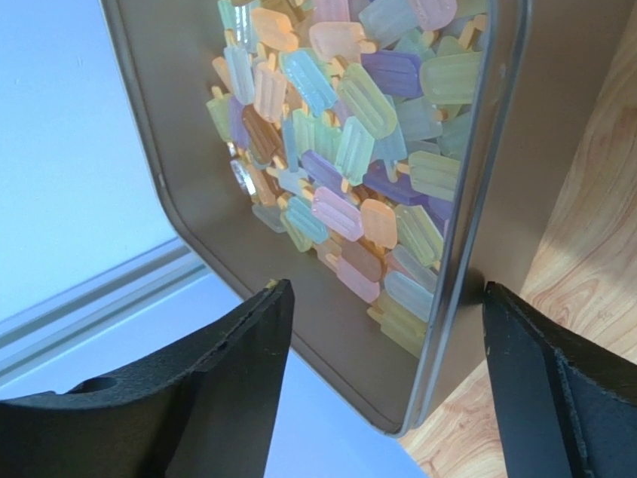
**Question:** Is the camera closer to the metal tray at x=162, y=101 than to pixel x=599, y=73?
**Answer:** no

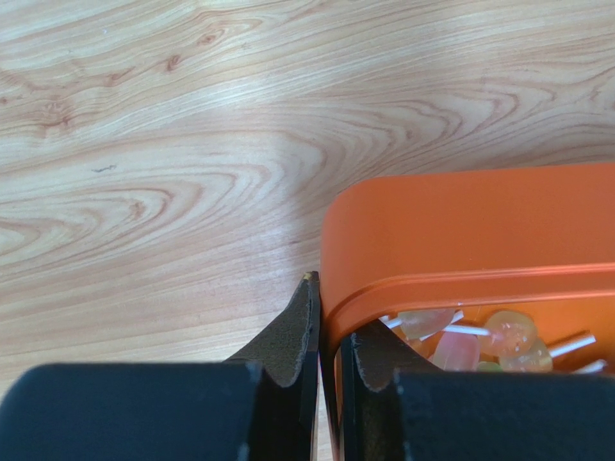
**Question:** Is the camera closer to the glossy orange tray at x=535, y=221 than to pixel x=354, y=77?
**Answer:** yes

